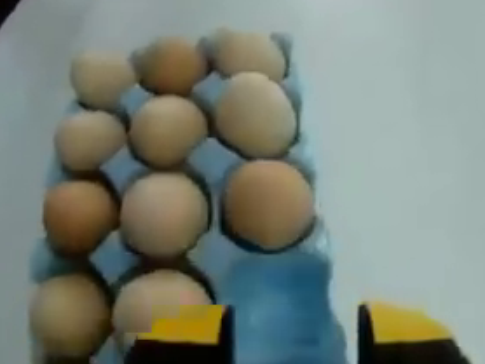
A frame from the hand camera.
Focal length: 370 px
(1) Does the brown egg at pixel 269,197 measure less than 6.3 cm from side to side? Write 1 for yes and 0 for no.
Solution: 1
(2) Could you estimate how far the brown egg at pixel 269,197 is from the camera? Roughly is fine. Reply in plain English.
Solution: Maybe 15 cm.
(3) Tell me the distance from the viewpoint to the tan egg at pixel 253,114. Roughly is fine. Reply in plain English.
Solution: I'd estimate 17 cm.
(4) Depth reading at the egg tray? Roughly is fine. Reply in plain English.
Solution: Somewhere near 13 cm.
